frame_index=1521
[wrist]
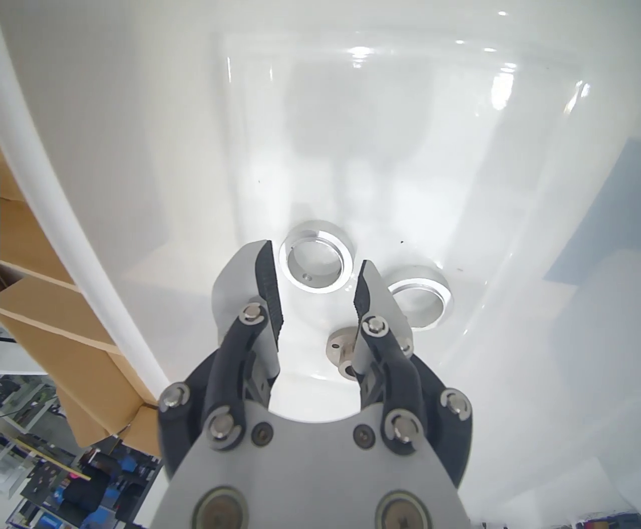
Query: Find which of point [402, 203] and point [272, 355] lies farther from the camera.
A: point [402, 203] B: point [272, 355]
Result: A: point [402, 203]
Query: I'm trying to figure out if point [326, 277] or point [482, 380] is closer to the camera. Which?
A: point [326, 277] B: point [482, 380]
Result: A: point [326, 277]
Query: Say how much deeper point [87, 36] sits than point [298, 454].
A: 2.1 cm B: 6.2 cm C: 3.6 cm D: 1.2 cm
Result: B: 6.2 cm
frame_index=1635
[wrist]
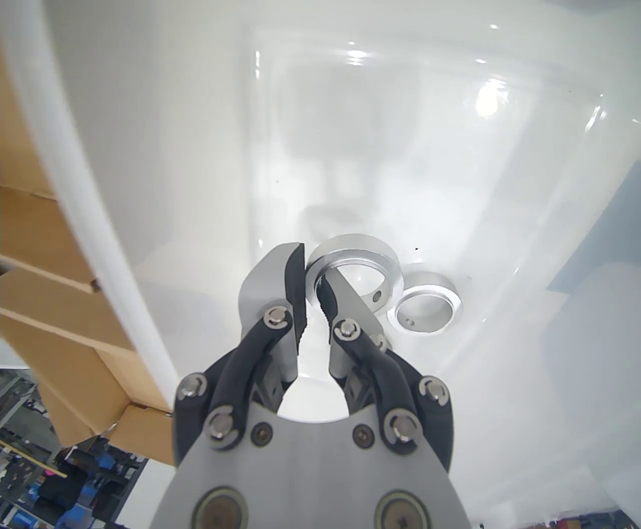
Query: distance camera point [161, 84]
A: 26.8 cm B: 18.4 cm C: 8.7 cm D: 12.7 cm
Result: D: 12.7 cm
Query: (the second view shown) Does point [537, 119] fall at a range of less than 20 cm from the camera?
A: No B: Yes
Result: B: Yes
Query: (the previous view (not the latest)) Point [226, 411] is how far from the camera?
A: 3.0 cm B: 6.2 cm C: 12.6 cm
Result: B: 6.2 cm
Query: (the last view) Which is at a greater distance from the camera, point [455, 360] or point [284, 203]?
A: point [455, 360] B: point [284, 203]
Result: A: point [455, 360]
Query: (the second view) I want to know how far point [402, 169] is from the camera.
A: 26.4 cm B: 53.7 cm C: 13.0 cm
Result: C: 13.0 cm
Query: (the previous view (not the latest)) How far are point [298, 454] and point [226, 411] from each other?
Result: 2.1 cm
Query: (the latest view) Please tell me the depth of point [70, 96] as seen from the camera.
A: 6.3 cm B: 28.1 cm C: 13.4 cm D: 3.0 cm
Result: C: 13.4 cm
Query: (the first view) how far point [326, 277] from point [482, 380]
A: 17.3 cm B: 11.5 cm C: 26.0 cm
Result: A: 17.3 cm
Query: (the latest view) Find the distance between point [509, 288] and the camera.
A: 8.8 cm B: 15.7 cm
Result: B: 15.7 cm
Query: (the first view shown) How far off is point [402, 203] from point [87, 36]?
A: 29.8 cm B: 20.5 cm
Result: B: 20.5 cm
